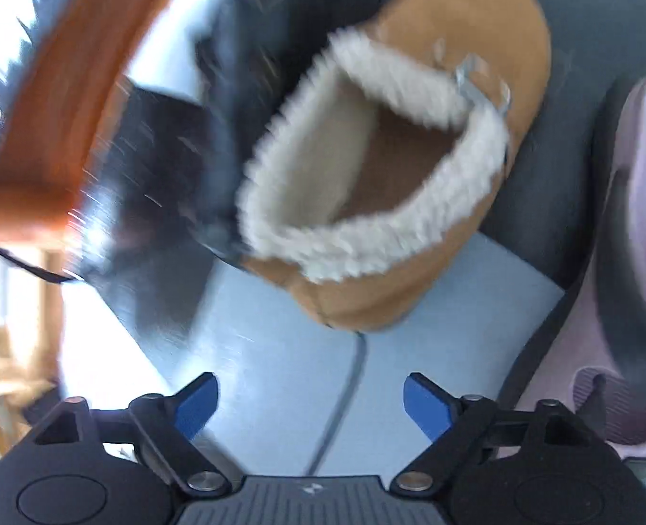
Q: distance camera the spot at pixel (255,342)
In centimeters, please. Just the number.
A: 26.1
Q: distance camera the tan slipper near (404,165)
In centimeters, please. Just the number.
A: 20.3
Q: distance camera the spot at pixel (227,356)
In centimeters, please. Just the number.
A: 27.5
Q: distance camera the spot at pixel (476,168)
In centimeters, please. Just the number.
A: 13.9
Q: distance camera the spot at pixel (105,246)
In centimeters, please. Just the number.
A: 35.5
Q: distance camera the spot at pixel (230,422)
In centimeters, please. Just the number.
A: 27.7
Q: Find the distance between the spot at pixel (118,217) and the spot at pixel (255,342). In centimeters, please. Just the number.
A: 22.2
